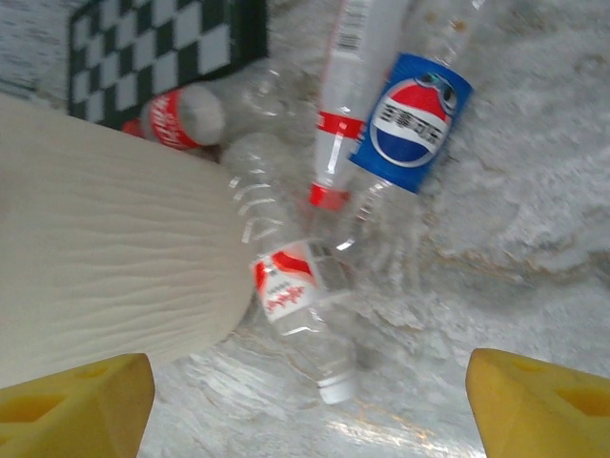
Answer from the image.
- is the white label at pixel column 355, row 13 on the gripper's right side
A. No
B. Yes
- B
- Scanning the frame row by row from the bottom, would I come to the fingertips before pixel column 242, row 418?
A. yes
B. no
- B
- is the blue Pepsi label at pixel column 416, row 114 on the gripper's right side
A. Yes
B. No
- A
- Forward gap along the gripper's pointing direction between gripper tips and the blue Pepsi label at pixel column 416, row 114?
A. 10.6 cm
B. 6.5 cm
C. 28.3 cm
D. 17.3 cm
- D
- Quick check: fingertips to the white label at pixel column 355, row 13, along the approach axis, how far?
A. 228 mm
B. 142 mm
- A
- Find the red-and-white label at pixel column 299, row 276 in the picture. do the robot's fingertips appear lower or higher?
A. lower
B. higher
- A
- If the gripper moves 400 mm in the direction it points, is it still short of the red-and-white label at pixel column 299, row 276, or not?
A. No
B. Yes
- A
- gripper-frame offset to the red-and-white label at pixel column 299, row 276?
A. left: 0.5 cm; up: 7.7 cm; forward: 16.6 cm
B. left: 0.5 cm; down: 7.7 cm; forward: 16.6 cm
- B
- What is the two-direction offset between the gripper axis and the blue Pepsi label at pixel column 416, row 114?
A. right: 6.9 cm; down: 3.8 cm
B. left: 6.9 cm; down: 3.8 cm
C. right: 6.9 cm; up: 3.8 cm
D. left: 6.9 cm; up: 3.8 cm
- C
